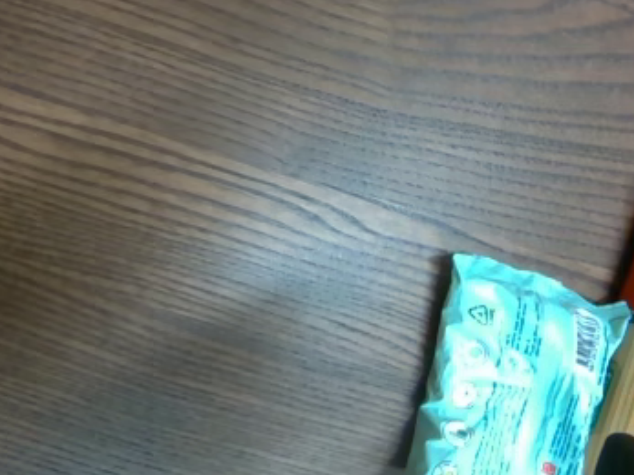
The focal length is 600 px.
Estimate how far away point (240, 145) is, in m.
0.263
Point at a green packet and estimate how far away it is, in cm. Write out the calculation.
Pixel: (528, 340)
Edge pixels: (427, 401), (587, 437)
Size in pixels = sqrt((587 - 427)**2 + (437 - 401)**2) = 164 px
Actual size ~ 6.8 cm
Distance = focal length * actual size / size in pixels = 600 * 6.8 / 164 = 24.9 cm
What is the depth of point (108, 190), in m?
0.258
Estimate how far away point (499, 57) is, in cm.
27.4
